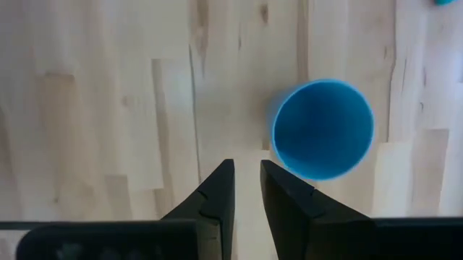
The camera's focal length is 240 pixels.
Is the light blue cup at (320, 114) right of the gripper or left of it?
right

